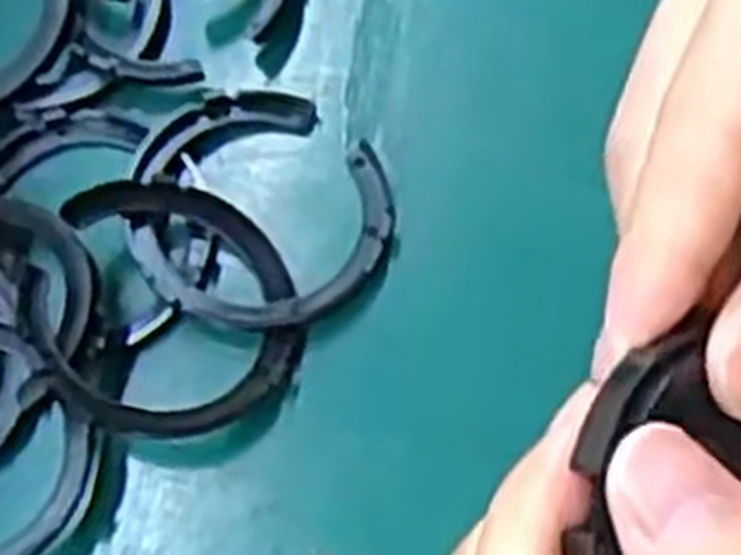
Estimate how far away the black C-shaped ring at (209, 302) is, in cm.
27.5
